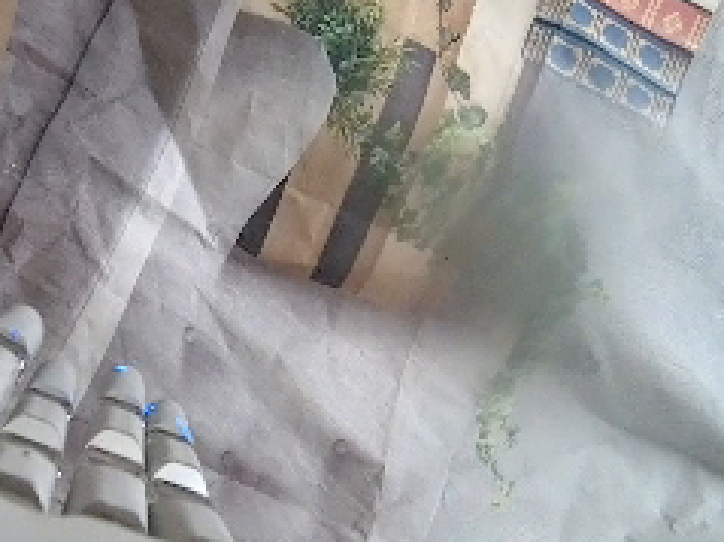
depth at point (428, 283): 62.5 centimetres
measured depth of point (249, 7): 55.8 centimetres
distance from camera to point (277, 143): 57.8 centimetres
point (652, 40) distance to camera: 68.6 centimetres
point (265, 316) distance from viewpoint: 58.3 centimetres
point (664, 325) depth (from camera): 67.9 centimetres
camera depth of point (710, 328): 70.4 centimetres
